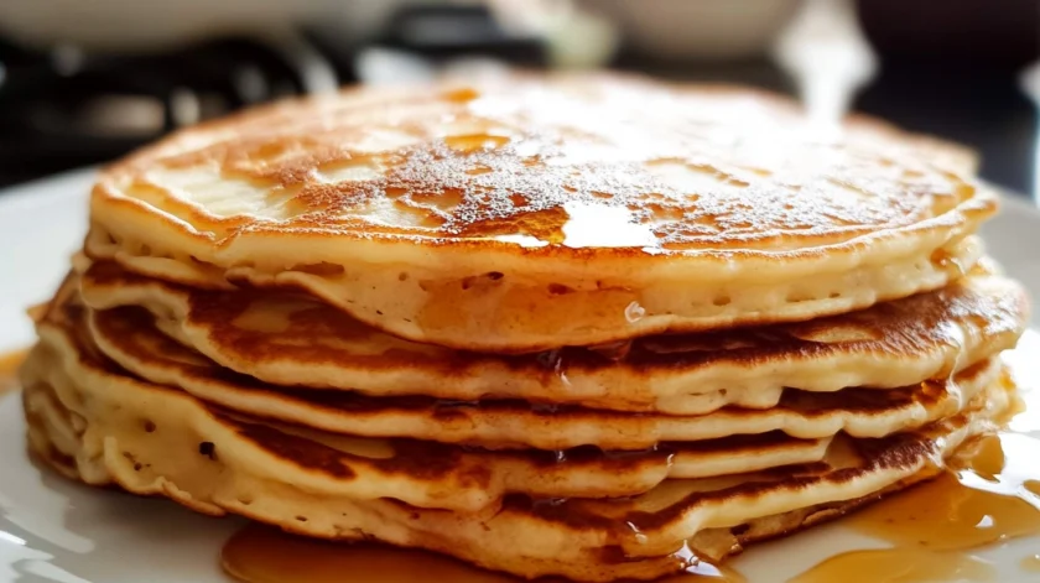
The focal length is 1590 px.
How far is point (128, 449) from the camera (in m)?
0.237
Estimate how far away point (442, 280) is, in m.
0.224
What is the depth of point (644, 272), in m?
0.218
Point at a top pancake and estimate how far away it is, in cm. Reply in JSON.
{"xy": [545, 207], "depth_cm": 23.3}
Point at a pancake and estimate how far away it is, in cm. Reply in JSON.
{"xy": [586, 374], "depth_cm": 22.1}
